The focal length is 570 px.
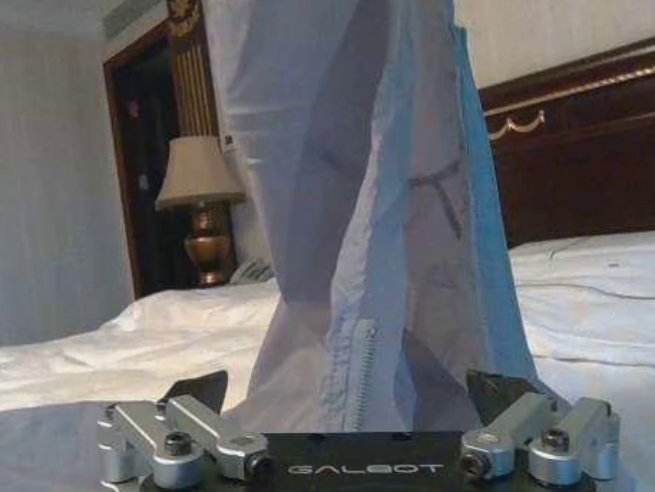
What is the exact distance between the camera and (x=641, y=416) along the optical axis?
0.480 m

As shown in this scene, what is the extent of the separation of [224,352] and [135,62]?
3088mm

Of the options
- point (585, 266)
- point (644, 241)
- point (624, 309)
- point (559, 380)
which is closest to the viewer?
point (559, 380)

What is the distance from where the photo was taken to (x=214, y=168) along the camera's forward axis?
2.643 metres

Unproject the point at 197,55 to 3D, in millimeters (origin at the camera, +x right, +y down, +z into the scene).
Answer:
(-696, -1017, 3009)

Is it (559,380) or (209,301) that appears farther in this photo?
(209,301)

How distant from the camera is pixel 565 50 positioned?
1.749 meters

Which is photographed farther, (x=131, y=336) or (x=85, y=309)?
(x=85, y=309)

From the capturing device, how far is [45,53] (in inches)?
139.24

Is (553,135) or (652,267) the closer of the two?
(652,267)

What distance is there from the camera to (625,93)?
1594 millimetres

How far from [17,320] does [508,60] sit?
3.004m

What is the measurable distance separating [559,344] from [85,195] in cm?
353.2

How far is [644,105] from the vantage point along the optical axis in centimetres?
156.8

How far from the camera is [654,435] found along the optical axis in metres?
0.444

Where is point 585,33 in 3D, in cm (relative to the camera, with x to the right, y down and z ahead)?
(77.2, -63.5, 170.2)

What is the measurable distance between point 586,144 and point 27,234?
3097mm

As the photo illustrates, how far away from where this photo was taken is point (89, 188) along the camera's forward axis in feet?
12.050

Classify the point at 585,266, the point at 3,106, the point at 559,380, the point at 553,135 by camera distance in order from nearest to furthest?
the point at 559,380, the point at 585,266, the point at 553,135, the point at 3,106

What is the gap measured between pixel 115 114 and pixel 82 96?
235 mm

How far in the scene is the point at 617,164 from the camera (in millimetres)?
1632

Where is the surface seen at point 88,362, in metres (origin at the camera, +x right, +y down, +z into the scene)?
(-0.486, 0.236, 1.131)

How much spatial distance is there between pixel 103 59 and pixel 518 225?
3075 mm
